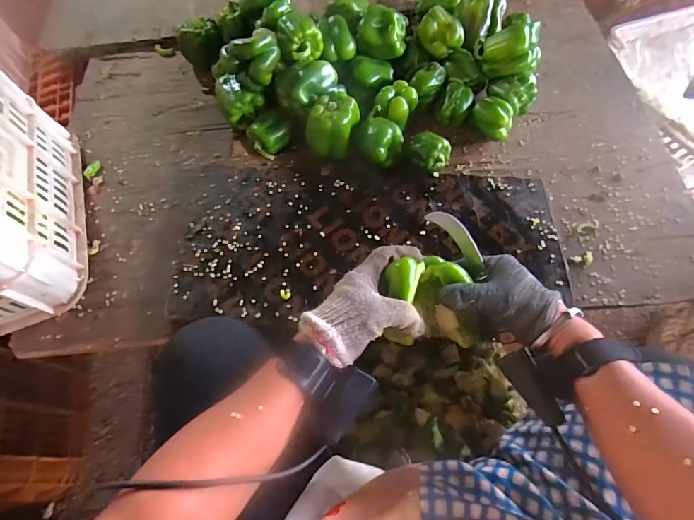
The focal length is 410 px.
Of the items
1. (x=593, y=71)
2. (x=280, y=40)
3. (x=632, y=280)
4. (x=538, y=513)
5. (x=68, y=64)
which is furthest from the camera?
(x=68, y=64)

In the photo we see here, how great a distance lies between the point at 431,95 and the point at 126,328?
1.927 feet

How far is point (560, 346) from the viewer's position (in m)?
0.375

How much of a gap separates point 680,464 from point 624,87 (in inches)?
26.64

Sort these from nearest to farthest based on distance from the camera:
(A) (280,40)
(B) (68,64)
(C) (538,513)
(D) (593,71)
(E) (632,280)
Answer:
(C) (538,513) → (E) (632,280) → (A) (280,40) → (D) (593,71) → (B) (68,64)

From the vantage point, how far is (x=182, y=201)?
650 millimetres

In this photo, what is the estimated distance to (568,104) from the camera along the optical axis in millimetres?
711

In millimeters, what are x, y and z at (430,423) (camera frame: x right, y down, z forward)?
(121, 236, 593)

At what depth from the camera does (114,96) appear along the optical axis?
76.6 cm

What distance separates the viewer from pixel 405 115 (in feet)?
2.153

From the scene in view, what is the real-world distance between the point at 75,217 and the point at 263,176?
0.293m

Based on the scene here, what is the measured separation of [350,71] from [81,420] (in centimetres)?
82.3

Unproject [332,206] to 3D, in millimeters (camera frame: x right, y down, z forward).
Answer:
(-22, -81, 621)

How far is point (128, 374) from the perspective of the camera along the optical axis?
2.772ft

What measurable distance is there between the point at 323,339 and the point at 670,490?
0.917 feet

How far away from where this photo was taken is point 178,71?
31.17 inches

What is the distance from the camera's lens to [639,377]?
1.111 feet

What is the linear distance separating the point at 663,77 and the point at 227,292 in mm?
822

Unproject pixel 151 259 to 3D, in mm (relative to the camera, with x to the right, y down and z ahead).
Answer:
(-292, -1, 614)

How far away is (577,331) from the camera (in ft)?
1.217

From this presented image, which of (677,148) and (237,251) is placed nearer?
(237,251)

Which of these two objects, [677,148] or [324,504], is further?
[677,148]

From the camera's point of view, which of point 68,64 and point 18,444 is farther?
point 68,64
